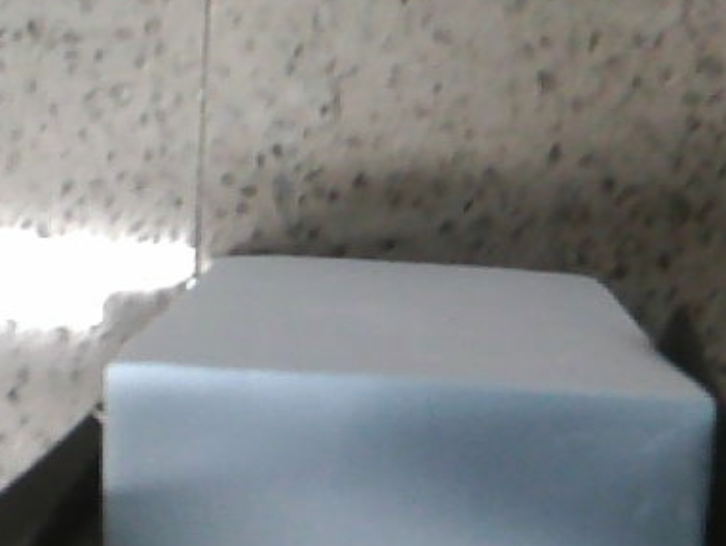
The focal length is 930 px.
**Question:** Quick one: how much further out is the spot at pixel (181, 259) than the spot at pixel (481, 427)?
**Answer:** Close to 0.060 metres.

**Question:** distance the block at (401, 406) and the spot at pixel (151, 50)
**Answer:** Best guess: 0.080 metres.

